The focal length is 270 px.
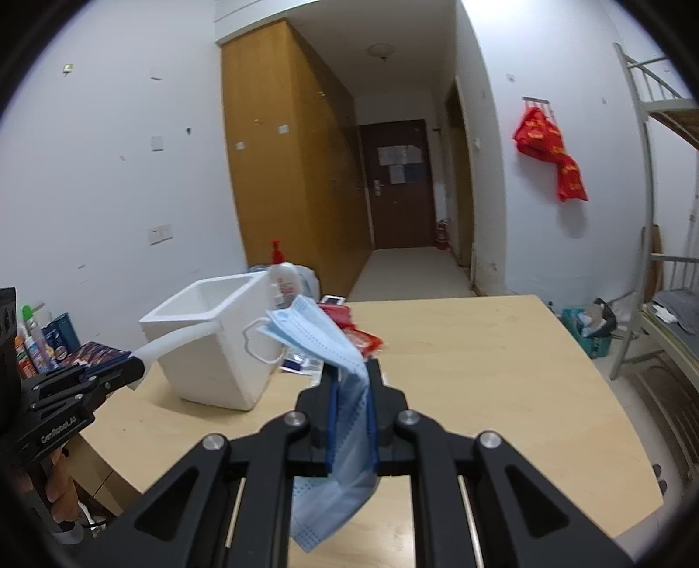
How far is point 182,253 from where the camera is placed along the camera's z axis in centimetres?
132.5

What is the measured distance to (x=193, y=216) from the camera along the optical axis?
1388mm

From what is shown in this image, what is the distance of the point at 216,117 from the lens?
4.761 ft

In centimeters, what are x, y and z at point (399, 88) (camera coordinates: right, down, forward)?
(72.4, -309.5, 302.8)

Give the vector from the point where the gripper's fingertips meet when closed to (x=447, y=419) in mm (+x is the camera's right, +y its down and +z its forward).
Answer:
(123, 119, 171)

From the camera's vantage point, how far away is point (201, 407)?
1.194 feet

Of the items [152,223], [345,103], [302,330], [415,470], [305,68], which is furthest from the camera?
[345,103]

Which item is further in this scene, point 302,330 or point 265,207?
point 265,207

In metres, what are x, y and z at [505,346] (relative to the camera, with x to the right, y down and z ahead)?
(0.275, 0.087, 0.412)

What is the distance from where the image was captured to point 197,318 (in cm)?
29.7

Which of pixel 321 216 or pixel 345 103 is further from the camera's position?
pixel 345 103

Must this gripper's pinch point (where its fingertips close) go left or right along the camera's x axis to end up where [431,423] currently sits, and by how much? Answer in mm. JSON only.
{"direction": "right", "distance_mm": 24}

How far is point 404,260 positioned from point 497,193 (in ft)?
7.107

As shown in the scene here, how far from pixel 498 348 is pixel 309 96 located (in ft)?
7.175

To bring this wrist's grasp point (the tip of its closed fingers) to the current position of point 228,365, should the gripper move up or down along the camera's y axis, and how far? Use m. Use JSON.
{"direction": "down", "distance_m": 0.054}

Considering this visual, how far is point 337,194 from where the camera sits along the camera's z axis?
2.417 m

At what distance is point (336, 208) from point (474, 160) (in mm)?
1307

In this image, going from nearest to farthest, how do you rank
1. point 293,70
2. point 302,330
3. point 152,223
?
point 302,330, point 152,223, point 293,70

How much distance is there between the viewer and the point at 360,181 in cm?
355.8

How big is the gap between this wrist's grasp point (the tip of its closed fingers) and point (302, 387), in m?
0.303

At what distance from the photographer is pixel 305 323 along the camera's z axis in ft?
0.457

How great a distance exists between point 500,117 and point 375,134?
287.8 cm

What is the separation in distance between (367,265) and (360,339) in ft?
10.252

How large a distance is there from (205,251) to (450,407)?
5.460 ft

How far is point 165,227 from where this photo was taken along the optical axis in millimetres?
1178

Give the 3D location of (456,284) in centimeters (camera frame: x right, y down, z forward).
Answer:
(108.8, -13.0, 258.6)

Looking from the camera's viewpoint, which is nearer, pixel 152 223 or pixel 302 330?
pixel 302 330
